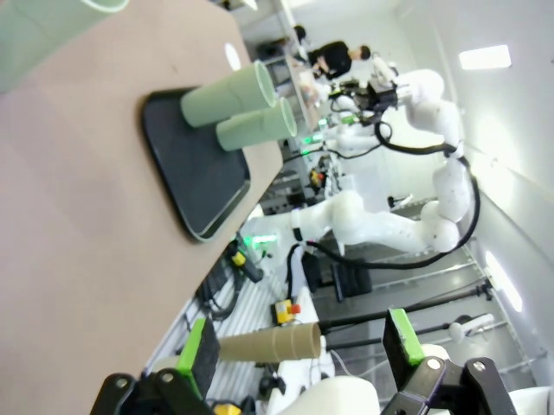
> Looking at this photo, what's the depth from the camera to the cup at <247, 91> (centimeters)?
49.6 cm.
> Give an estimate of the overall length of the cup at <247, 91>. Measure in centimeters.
17.8 cm.
